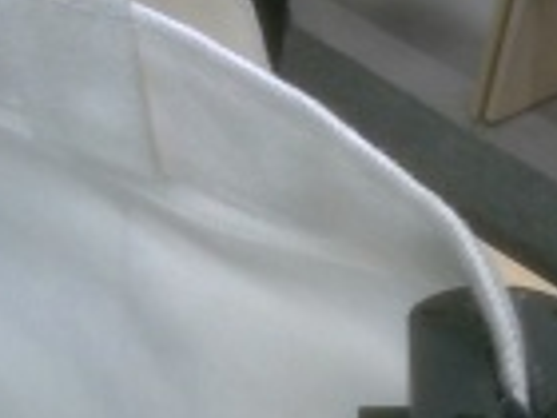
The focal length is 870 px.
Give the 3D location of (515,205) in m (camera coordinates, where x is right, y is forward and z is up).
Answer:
(0.470, 1.675, 0.008)

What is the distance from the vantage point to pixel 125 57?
14.4cm

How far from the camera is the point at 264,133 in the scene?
0.136 m

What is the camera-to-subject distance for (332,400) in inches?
5.87

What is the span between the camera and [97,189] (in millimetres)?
168

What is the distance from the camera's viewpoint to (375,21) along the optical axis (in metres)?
2.260

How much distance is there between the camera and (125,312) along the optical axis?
0.568 feet

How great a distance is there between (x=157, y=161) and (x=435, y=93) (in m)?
1.897

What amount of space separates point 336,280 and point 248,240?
19 mm

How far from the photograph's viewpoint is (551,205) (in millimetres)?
1685

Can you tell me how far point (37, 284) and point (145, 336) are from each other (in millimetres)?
27

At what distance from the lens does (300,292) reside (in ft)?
0.482

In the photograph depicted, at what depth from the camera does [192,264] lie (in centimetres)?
16.2

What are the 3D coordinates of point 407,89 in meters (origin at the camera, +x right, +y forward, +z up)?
(0.301, 1.994, 0.270)

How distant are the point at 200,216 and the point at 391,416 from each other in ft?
0.252

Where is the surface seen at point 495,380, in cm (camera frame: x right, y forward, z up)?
(2.2, 8.6, -1.8)
